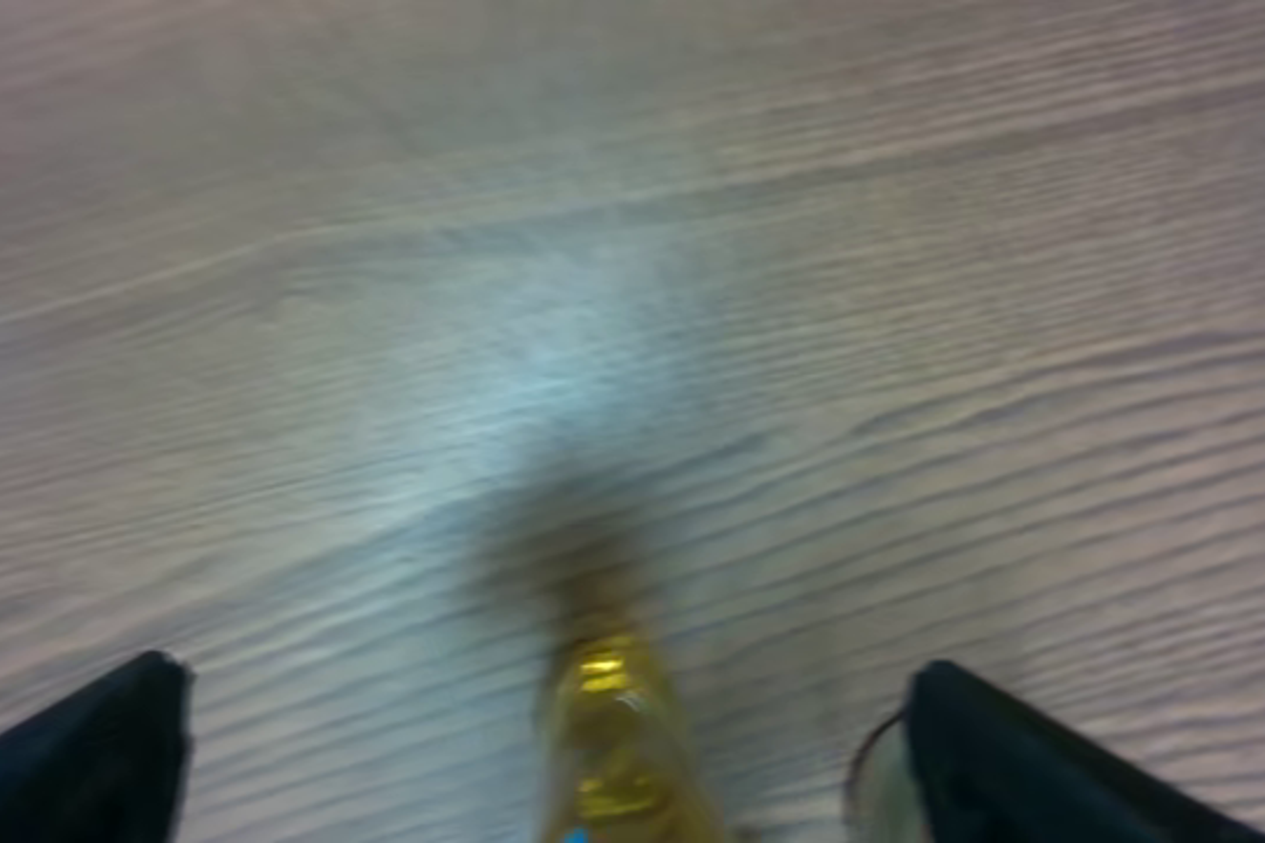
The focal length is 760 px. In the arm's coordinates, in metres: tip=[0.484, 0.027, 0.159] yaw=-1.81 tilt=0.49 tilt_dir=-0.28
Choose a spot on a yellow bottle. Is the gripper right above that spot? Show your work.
Yellow bottle: pixel (628, 797)
Spot straight below the gripper: (558, 547)
Gap right in the image ≈ 0.017 m
Gap up in the image ≈ -0.052 m
Image right, in the arm's axes = (cos(yaw), sin(yaw)) = (cos(-1.81), sin(-1.81)) = (-0.237, -0.972)
Image up, in the arm's axes = (-sin(yaw), cos(yaw)) = (0.972, -0.237)
Move = gap right × image right + gap up × image up = 0.017 × (-0.237, -0.972) + (-0.052) × (0.972, -0.237) = (-0.055, -0.004) m
Target = tip + move = (0.484, 0.027) + (-0.055, -0.004) = (0.429, 0.023) m
Distance to move = √((-0.055)² + (-0.004)²) = 0.055 m
Lined up (within 0.02 m)? 0.055 ≥ 0.02, so no
